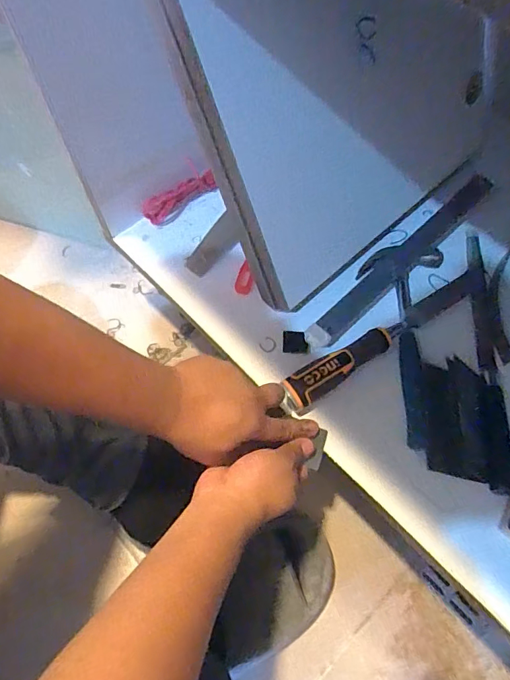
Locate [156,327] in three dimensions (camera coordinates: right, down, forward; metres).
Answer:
(-0.157, -0.021, 0.728)

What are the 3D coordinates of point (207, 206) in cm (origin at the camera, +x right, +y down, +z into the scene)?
(-6.4, -17.8, 61.0)

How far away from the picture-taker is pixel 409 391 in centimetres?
49.2

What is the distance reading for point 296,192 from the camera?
0.500m

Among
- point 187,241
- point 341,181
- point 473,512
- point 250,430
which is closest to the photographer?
point 250,430

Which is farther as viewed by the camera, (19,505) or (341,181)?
(19,505)

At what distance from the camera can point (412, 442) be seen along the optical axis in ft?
1.561

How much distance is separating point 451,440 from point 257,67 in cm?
40.4

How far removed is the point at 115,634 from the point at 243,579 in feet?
0.886

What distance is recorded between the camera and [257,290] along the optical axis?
1.823ft

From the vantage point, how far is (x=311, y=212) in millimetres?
514

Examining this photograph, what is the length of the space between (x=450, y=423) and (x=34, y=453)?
43.7 centimetres

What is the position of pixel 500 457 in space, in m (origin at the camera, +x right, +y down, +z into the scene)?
(0.245, 0.117, 0.458)

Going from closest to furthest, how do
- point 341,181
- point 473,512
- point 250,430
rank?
point 250,430
point 473,512
point 341,181

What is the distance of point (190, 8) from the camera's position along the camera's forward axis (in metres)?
0.332

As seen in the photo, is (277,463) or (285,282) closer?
(277,463)

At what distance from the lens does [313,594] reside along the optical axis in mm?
525

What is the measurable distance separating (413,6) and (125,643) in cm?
57.2

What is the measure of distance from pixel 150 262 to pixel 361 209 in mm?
265

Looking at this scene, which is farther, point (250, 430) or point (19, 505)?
point (19, 505)

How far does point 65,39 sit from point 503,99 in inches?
21.11

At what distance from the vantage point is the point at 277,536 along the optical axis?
0.543 m

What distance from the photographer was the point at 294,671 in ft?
1.722
